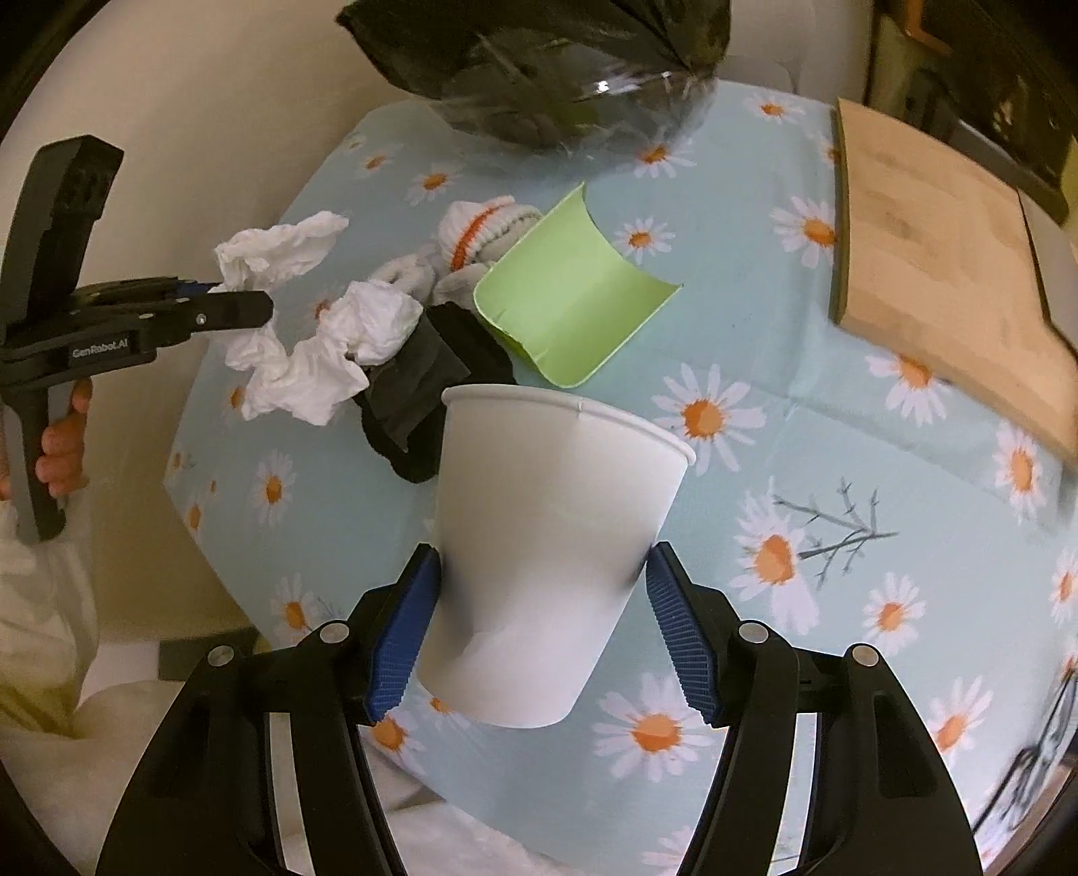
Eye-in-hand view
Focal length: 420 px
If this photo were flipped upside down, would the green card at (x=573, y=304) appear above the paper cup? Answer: No.
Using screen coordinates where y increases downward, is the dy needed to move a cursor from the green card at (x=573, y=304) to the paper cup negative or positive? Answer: Positive.
